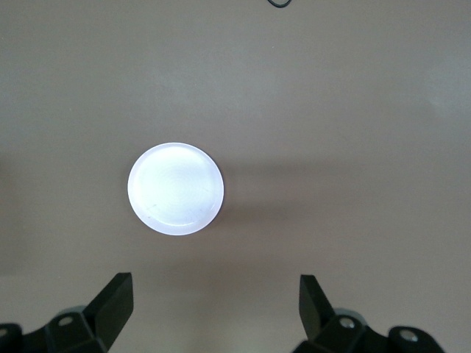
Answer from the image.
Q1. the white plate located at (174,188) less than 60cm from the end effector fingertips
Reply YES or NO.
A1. YES

